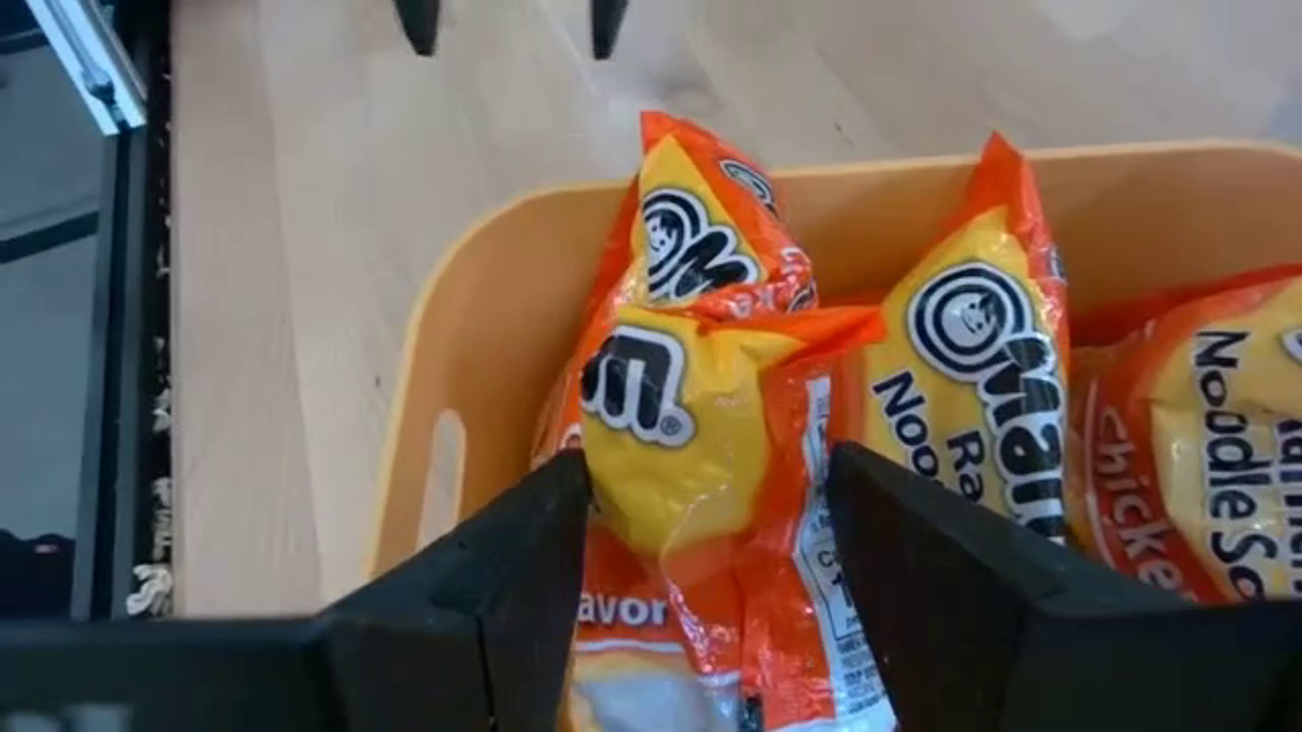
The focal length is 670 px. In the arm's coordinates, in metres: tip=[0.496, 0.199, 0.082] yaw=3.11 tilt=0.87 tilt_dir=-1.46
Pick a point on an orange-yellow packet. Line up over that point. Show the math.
Orange-yellow packet: at (965, 413)
Where the gripper would land: (716, 478)
Error right in the image ≈ 0.046 m
Error up in the image ≈ 0.015 m
Image right, in the arm's axes = (cos(yaw), sin(yaw)) = (cos(3.11), sin(3.11)) = (-1.000, 0.032)
Image up, in the arm's axes = (-sin(yaw), cos(yaw)) = (-0.032, -1.000)
Move = error right · image right + error up · image up = 0.046 · (-1.000, 0.032) + 0.015 · (-0.032, -1.000) = (-0.046, -0.014) m
Target = tip + move = (0.496, 0.199) + (-0.046, -0.014) = (0.450, 0.185) m
Length of the move = √((-0.046)² + (-0.014)²) = 0.048 m
Already lined up (within 0.02 m)? 0.048 ≥ 0.02, so no
